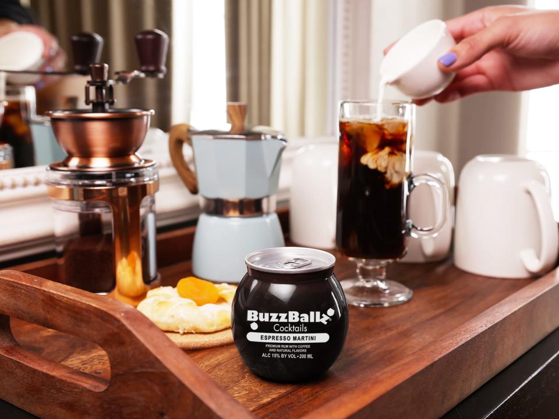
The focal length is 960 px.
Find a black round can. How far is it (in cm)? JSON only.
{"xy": [289, 313], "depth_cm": 60.6}
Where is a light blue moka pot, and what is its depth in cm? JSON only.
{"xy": [232, 192], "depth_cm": 82.3}
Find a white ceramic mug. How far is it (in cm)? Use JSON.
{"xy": [431, 209], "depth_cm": 89.1}
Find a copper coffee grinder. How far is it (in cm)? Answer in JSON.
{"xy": [107, 184], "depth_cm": 72.5}
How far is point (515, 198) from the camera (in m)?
0.826
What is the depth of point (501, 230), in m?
0.832
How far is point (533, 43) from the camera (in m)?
0.847
